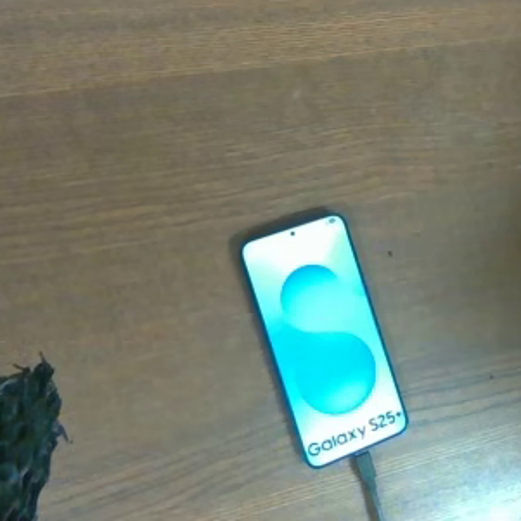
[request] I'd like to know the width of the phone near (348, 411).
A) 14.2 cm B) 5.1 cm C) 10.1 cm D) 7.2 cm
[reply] D) 7.2 cm
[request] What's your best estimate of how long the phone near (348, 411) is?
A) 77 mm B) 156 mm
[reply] B) 156 mm
